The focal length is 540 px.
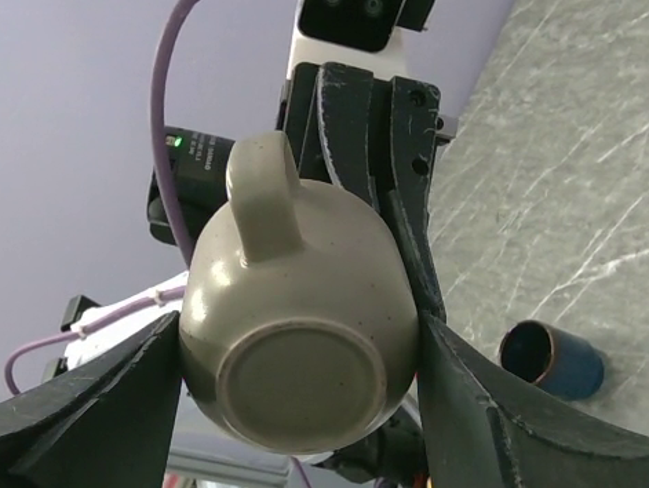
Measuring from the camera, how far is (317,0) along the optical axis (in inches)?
8.95

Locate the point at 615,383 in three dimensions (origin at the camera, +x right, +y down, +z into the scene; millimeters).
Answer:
(267, 129, 494)

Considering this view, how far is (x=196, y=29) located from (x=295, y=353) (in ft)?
2.374

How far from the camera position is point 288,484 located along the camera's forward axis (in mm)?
950

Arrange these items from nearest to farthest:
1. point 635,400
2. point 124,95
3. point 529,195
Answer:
point 635,400 < point 529,195 < point 124,95

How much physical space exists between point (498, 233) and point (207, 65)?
18.09 inches

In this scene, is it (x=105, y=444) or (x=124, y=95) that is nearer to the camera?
(x=105, y=444)

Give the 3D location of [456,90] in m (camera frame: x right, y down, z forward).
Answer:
(0.215, -0.250, 0.889)

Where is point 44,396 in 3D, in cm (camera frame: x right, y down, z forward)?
(-4.6, 2.5, 8.8)

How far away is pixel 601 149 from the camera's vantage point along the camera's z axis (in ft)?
1.990

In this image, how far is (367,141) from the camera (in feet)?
0.676

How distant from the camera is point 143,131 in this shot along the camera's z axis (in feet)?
2.464

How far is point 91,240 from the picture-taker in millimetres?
765

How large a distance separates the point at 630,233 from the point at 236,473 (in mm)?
737

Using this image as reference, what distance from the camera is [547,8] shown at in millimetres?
782

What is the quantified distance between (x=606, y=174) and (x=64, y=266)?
706mm

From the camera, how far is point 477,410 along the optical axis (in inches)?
3.39

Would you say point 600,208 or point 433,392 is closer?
point 433,392

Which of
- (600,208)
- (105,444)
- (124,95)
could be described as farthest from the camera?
(124,95)

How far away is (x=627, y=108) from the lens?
595 millimetres

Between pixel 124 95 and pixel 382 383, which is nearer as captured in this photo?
pixel 382 383

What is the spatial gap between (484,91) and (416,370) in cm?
79.3

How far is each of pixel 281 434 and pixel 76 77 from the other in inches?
28.14
